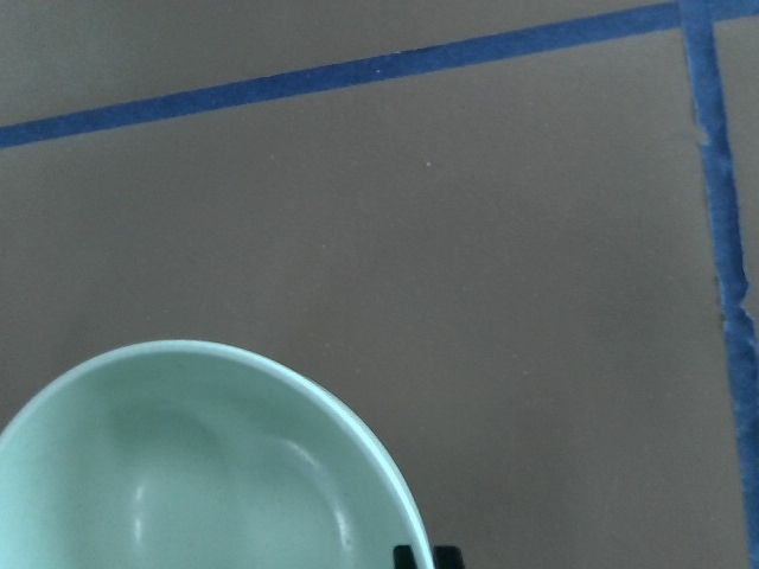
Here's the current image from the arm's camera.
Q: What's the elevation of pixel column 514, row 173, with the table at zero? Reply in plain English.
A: It's 0.0 inches up.
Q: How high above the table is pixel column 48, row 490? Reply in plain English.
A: Its height is 1.9 inches.
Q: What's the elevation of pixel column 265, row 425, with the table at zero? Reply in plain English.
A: Its height is 0.9 inches.
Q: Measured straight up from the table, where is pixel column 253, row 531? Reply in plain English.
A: Its height is 0.8 inches.
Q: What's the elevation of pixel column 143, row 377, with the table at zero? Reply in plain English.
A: Its height is 1.7 inches.
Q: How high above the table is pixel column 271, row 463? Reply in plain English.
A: It's 0.8 inches up.
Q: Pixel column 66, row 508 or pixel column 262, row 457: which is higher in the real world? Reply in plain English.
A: It's pixel column 66, row 508.
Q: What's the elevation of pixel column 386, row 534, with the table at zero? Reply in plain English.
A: It's 0.8 inches up.
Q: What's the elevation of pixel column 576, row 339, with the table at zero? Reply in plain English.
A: Its height is 0.0 inches.
